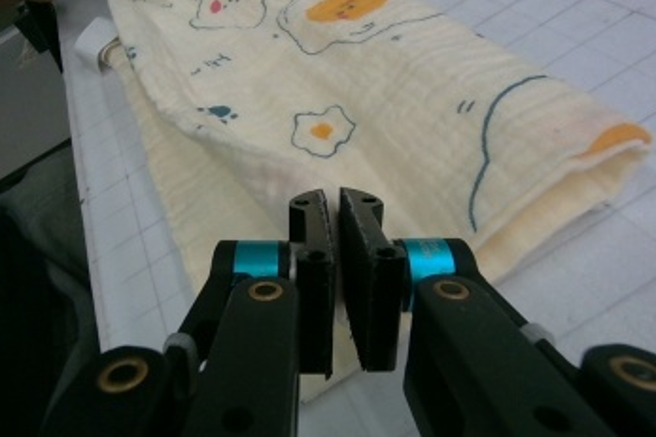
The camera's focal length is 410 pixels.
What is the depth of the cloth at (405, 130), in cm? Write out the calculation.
True size ≈ 20.0 cm
Opposite edges: (144, 137), (635, 124)
Size in pixels = √((635 - 144)² + (137 - 124)²) = 491 px
Depth = focal length · true size / size in pixels = 410 · 20.0 / 491 = 16.7 cm
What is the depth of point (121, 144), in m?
0.22
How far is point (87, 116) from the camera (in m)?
0.25
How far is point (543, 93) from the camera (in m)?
0.14
